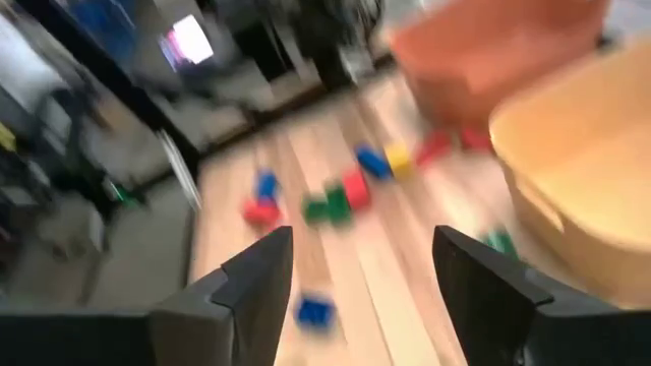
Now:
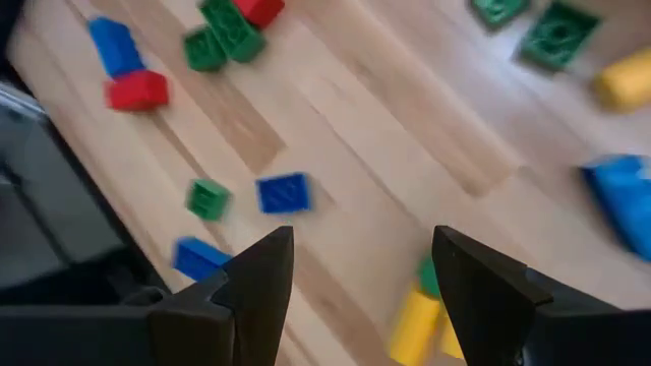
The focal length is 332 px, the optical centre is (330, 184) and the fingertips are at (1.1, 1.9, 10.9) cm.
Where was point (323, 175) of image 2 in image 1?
[346, 317]
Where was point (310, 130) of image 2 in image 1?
[353, 282]
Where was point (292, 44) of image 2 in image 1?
[367, 228]
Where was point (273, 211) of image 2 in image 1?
[301, 323]
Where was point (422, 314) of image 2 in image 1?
out of view
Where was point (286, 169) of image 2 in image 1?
[325, 299]
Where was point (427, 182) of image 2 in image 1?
[416, 350]
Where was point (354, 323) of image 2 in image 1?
out of view
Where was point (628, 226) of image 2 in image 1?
out of view
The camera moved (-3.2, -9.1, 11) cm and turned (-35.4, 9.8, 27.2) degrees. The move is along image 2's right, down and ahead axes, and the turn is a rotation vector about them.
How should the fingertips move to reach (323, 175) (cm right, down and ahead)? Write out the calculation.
Match in image 1: (346, 317)
Lens distortion: small
Corrected for the turn = (346, 317) rotated by (35.4, -9.8, -27.2) degrees = (298, 103)
Shift in y = 103 - 175 = -72 px
Pixels from centre = 103 - 184 = -81 px
Depth = (focal length * move down - pixels from centre * move ahead) / shift = (332 * (-9.1) - (-81) * 11) / (-72) = (-3021.2 - (-891)) / (-72) = -2130.2 / (-72) = 29.6 cm
Right of the camera = (x - centre x) * depth / focal length = (323 - 330) * 29.6 / 332 = -0.6 cm
Down from the camera = (y - centre y) * depth / focal length = (175 - 184) * 29.6 / 332 = -0.8 cm
Offset = (right, down, depth) - fingertips = (-0.6, -0.8, 29.6) - (1.1, 1.9, 10.9) = (-1.7, -2.7, 18.7) cm
Between the fingers? no
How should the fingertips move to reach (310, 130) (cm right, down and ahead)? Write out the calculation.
Match in image 1: (353, 282)
Lens distortion: small
Corrected for the turn = (353, 282) rotated by (35.4, -9.8, -27.2) degrees = (289, 69)
Shift in y = 69 - 130 = -61 px
Pixels from centre = 69 - 184 = -115 px
Depth = (focal length * move down - pixels from centre * move ahead) / shift = (332 * (-9.1) - (-115) * 11) / (-61) = (-3021.2 - (-1265)) / (-61) = -1756.2 / (-61) = 28.8 cm
Right of the camera = (x - centre x) * depth / focal length = (310 - 330) * 28.8 / 332 = -1.7 cm
Down from the camera = (y - centre y) * depth / focal length = (130 - 184) * 28.8 / 332 = -4.7 cm
Offset = (right, down, depth) - fingertips = (-1.7, -4.7, 28.8) - (1.1, 1.9, 10.9) = (-2.8, -6.6, 17.9) cm
Between the fingers? no
